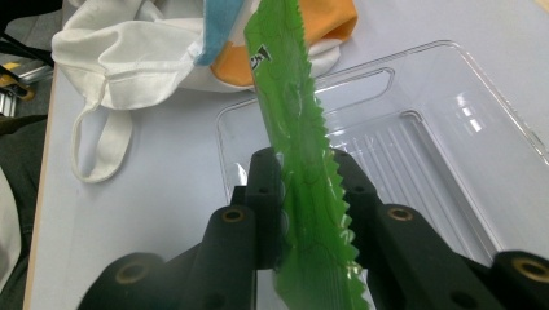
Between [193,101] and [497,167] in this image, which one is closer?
[497,167]

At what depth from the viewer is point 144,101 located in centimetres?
22.3

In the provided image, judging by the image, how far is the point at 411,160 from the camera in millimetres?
220

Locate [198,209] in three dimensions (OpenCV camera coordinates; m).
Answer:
(-0.063, 0.047, 0.236)

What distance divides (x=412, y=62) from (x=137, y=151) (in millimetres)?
245

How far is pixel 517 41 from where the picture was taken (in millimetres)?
248

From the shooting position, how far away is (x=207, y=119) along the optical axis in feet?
0.892

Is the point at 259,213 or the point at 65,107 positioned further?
the point at 65,107

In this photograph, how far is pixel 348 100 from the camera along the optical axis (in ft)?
0.827

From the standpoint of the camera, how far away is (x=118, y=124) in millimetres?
264

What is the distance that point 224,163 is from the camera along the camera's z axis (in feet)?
0.818

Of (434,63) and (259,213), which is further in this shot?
(434,63)

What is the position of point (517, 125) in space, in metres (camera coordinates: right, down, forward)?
(0.190, -0.022, 0.218)

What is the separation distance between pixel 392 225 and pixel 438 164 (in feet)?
0.581

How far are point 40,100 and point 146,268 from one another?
1.659 meters

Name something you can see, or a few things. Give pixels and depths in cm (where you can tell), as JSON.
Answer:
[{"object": "tray", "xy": [453, 129], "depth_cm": 22.5}, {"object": "packet", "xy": [294, 129]}]

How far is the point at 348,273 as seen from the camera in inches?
2.42

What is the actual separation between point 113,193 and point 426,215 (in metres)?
0.265
